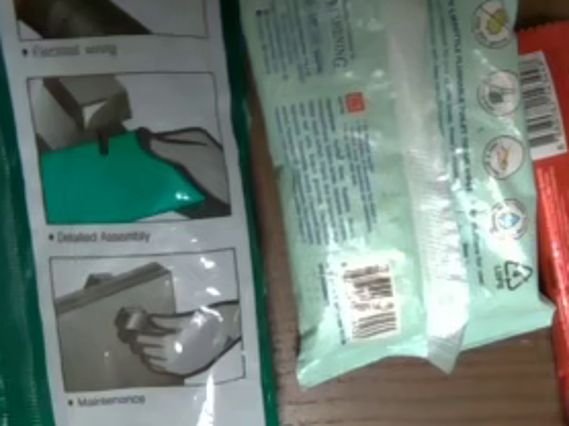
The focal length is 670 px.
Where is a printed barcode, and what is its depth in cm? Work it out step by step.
Position in the image: (545, 132)
Endpoints: (527, 54), (550, 153)
Apparent size = √((550 - 527)² + (153 - 54)²) = 102 px
Real size ≈ 3.1 cm
Distance from the camera = focal length × real size / apparent size = 670 × 3.1 / 102 = 20.4 cm
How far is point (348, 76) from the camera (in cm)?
18.2
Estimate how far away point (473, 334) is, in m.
0.212
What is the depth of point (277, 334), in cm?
21.1
